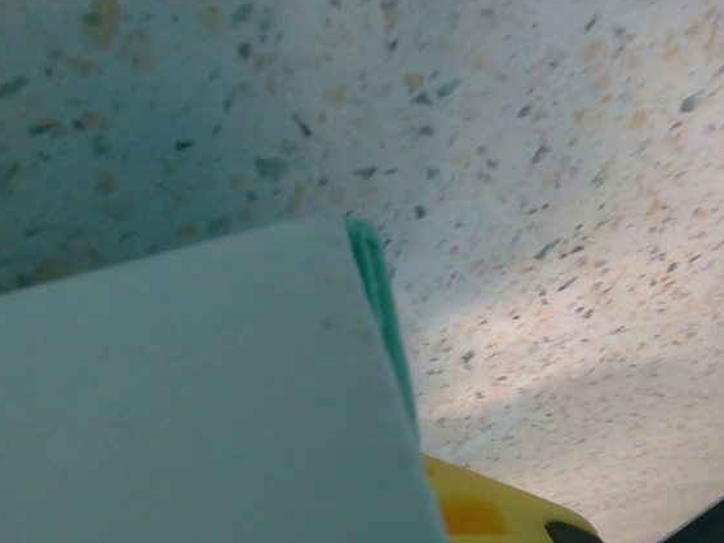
| lens-to-point (295, 57) distance (centimeters) | 6 |
| sensor-to-point (158, 175) distance (centimeters) | 7 |
| point (542, 48) or point (541, 322) farther away | point (541, 322) |
| distance from point (542, 48) to point (158, 175) (centimeters) | 6 |
| range to point (557, 524) (centimeters) | 6 |
| real distance point (557, 524) to point (295, 57) (centimeters) | 7 |
